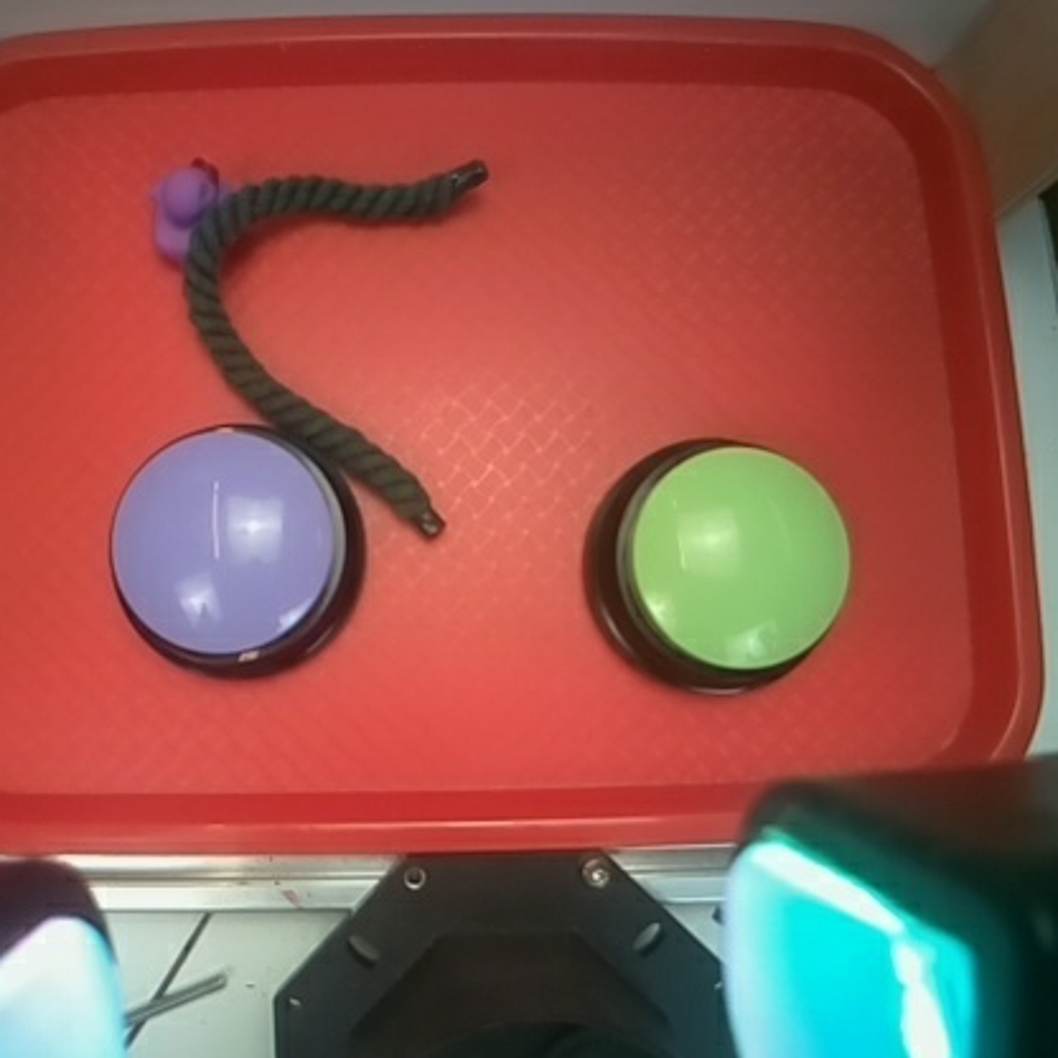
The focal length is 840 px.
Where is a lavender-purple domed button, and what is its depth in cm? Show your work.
Location: (235, 535)
Endpoints: (232, 428), (232, 672)
Span in the image = 672 − 428 = 244 px
Actual span ≈ 7.8 cm
Distance = focal length × actual span / span in the image = 840 × 7.8 / 244 = 26.9 cm
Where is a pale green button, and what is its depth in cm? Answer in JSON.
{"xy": [738, 550], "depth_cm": 25.5}
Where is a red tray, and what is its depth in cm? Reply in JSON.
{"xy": [499, 751], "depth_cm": 28.6}
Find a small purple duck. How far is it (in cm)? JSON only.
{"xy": [186, 199], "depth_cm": 28.8}
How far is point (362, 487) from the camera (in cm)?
29.1
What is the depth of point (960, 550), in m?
0.295
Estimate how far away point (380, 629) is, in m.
0.289
